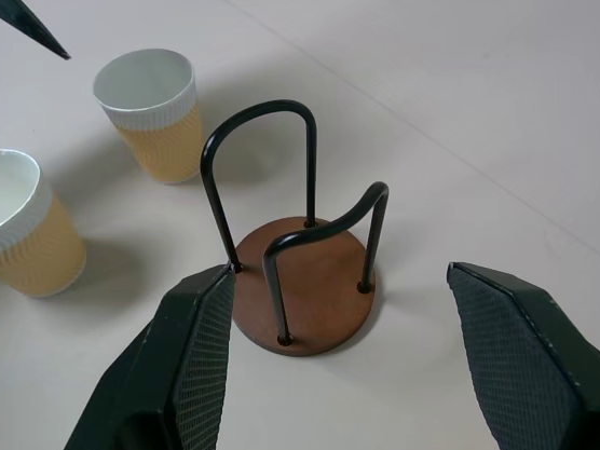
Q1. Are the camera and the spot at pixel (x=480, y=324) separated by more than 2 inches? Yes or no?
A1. Yes

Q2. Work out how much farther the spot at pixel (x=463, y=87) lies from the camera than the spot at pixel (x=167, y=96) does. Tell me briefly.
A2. Estimated 3.1 inches.

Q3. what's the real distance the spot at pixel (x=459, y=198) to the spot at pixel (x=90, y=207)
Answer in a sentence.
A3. It comes to 11.8 inches.

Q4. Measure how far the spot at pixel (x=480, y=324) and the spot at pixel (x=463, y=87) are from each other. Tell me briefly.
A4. Around 15.2 inches, point to point.

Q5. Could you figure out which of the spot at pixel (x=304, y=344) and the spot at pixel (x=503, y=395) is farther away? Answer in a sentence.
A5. I'd go with the spot at pixel (x=304, y=344).

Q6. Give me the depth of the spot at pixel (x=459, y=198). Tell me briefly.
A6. Roughly 13.6 inches from the viewpoint.

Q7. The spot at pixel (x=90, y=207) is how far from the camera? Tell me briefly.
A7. Looks like 13.7 inches.

